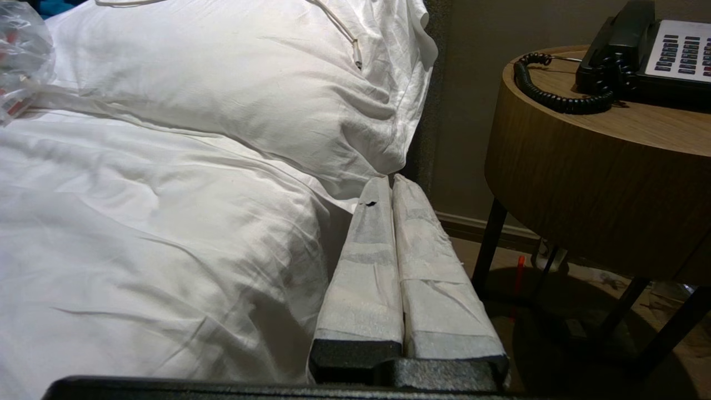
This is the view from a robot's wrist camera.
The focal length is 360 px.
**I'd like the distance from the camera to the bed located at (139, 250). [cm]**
roughly 26.6cm

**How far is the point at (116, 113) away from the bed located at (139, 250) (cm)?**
roughly 28.4cm

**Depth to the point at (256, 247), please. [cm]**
roughly 30.0cm

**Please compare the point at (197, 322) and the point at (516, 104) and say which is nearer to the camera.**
the point at (197, 322)

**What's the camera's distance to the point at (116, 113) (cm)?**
roughly 45.7cm

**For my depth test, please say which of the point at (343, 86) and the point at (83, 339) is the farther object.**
the point at (343, 86)

